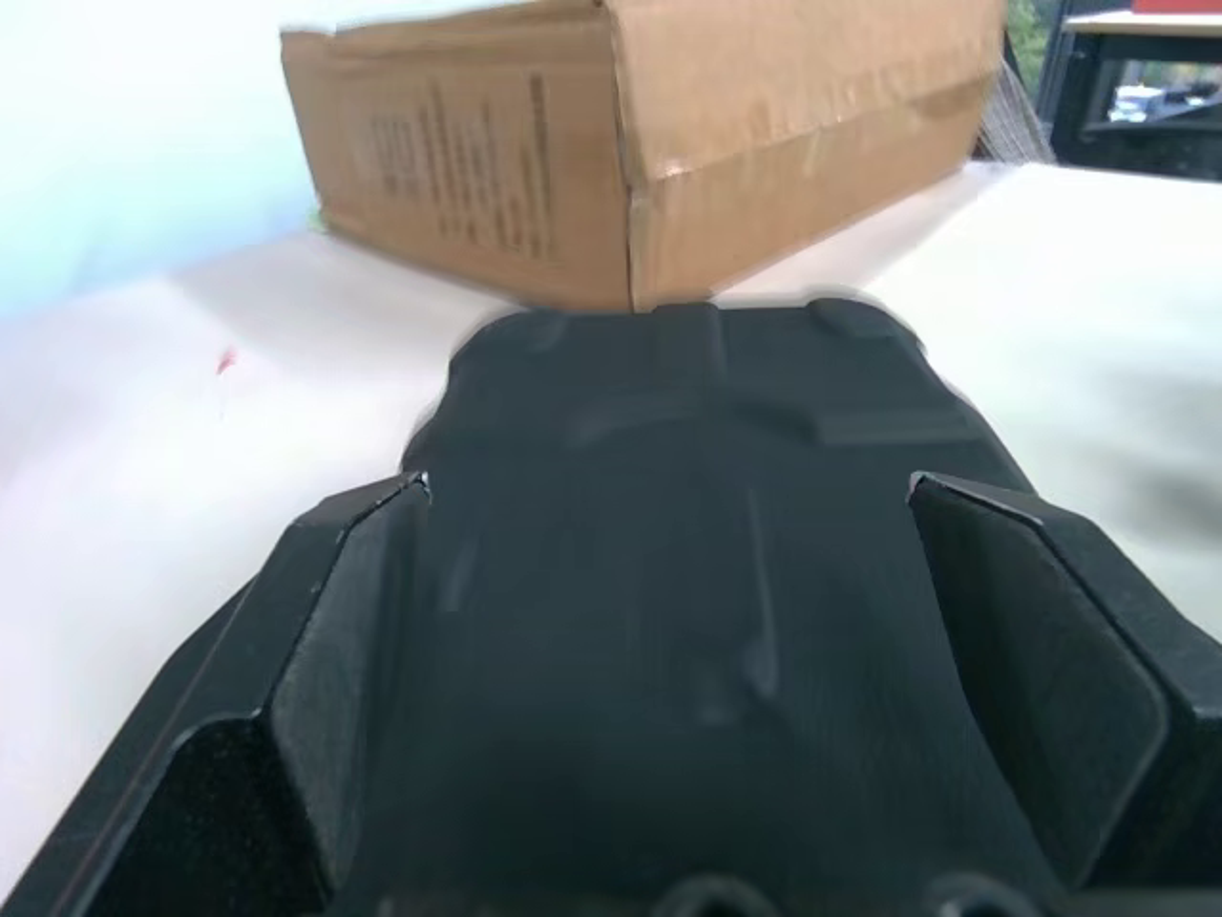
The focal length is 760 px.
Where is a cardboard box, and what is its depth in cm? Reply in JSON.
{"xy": [575, 153], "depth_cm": 31.0}
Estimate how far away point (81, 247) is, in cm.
56.1
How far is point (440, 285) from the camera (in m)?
0.376
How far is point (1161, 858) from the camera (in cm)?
6.1
